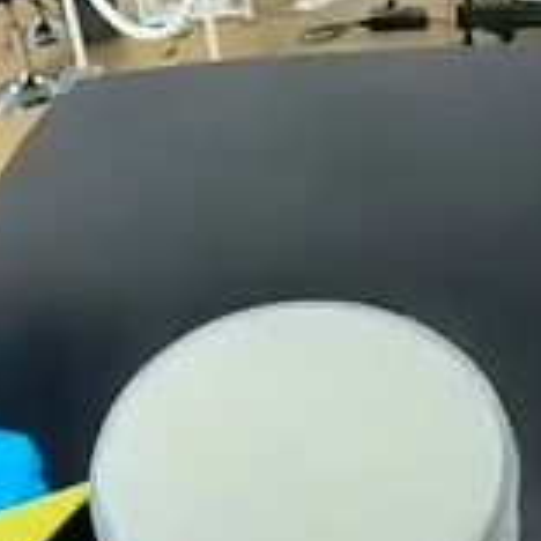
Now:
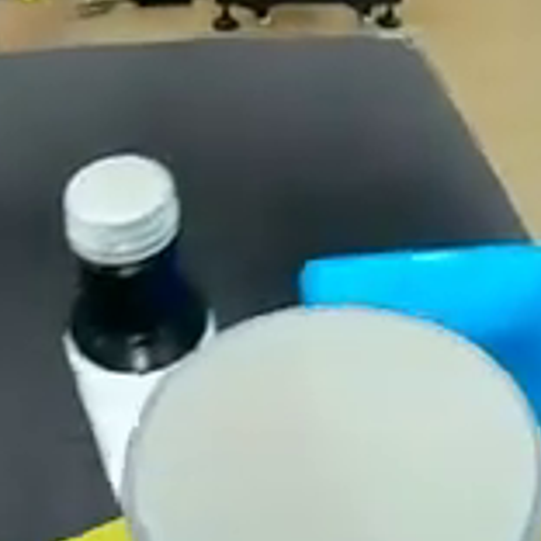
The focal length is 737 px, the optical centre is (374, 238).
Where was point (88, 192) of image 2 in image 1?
out of view
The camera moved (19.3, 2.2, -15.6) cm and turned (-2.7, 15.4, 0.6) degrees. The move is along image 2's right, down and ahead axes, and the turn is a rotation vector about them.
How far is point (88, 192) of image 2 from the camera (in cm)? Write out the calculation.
Same point in image 1: out of view, so can't triangulate
Depth by eye ≈ 24.7 cm
